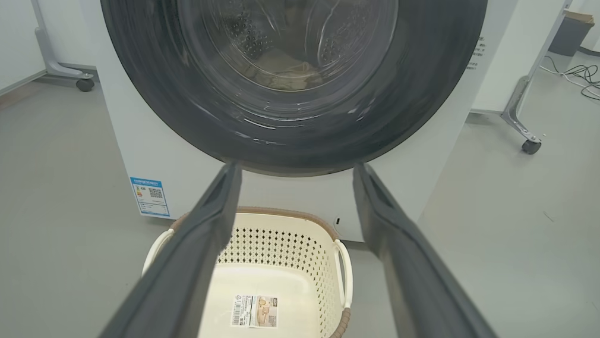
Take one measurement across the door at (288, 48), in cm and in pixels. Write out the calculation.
True span ~ 46.2 cm
Edges: (114, 48), (474, 48)
Apparent span = 474 - 114 = 360 px
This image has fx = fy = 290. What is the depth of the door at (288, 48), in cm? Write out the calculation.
Depth = focal length * true span / apparent span = 290 * 46.2 / 360 = 37.2 cm
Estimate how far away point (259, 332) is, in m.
0.473
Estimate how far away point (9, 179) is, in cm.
73.6
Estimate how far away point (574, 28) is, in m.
2.254
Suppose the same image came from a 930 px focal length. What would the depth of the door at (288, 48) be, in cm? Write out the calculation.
Depth = focal length * true span / apparent span = 930 * 46.2 / 360 = 119.3 cm
